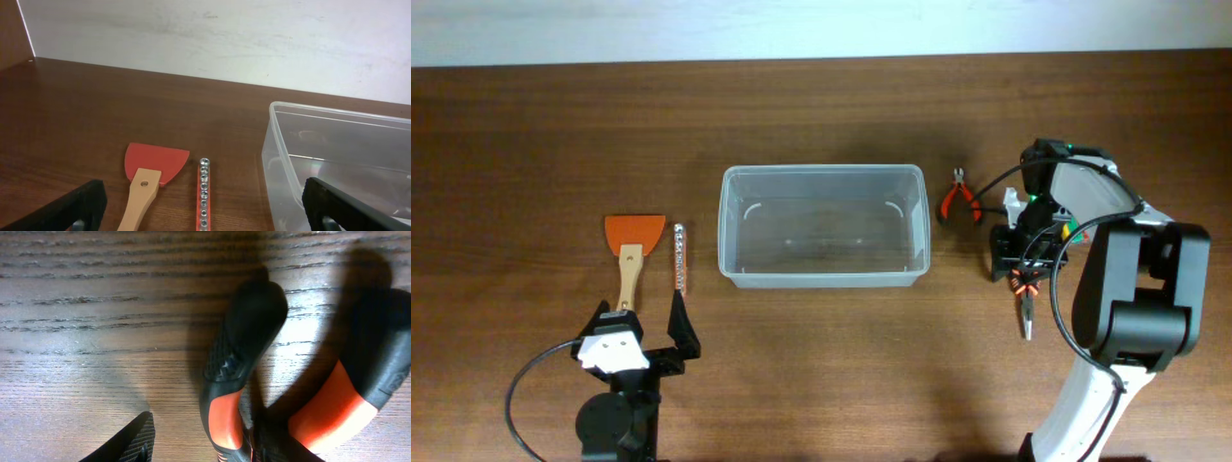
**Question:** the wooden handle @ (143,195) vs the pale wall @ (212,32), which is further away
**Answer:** pale wall

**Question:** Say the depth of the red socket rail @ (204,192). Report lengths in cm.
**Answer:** 28.1

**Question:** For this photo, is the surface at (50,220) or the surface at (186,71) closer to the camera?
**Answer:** surface at (50,220)

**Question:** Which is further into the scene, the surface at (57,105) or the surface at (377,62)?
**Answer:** surface at (377,62)

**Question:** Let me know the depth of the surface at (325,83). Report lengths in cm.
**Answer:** 60.7

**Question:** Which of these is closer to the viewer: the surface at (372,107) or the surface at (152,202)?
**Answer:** surface at (152,202)

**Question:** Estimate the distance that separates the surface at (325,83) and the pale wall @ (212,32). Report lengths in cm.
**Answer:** 36.0

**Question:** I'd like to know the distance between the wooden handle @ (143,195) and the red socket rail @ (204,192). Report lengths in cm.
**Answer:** 7.9

